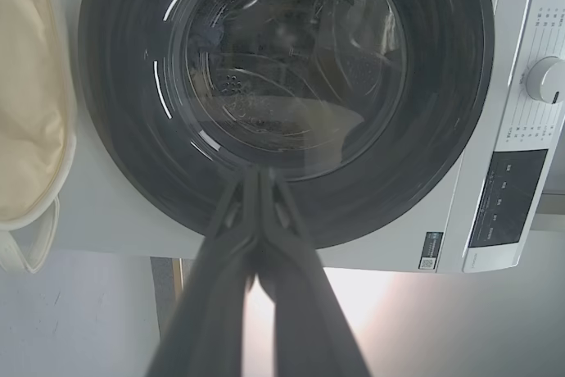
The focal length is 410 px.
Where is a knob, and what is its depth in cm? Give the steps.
Pixel: (553, 74)
Edge pixels: (543, 101), (558, 57)
Size in pixels = √((558 − 543)² + (101 − 57)²) = 46 px
Physical size ≈ 5.0 cm
Depth = focal length × physical size / size in pixels = 410 × 5.0 / 46 = 44.6 cm
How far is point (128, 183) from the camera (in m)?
0.579
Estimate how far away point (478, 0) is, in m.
0.401
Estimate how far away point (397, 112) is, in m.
0.484
